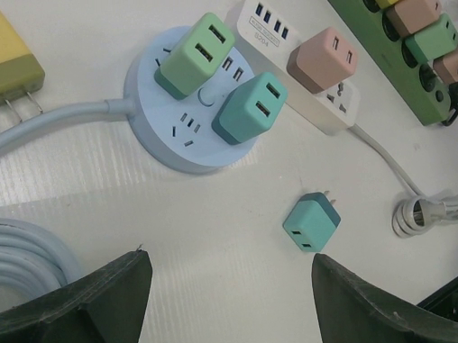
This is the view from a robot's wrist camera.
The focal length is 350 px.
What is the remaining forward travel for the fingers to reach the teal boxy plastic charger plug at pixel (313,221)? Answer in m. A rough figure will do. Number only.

0.12

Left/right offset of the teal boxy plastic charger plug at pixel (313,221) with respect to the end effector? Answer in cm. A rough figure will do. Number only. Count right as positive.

7

